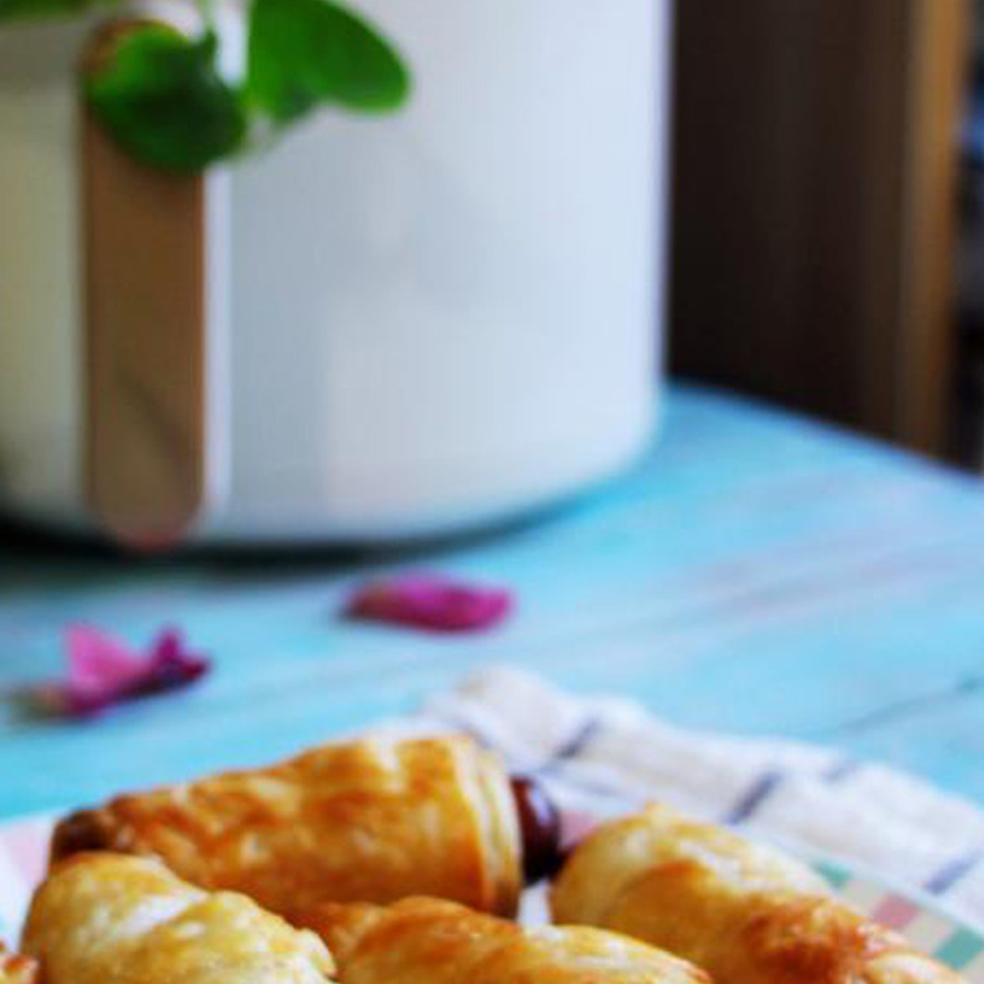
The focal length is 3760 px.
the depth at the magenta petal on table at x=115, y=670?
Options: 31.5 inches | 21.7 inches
31.5 inches
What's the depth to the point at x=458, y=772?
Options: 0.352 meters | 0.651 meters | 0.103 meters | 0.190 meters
0.651 meters
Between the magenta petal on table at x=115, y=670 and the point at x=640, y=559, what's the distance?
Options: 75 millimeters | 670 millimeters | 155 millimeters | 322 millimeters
155 millimeters
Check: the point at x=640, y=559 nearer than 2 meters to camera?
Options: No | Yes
Yes
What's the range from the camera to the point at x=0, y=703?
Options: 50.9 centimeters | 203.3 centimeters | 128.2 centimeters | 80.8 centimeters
80.8 centimeters
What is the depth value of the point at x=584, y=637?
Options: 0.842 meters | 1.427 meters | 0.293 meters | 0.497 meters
0.842 meters
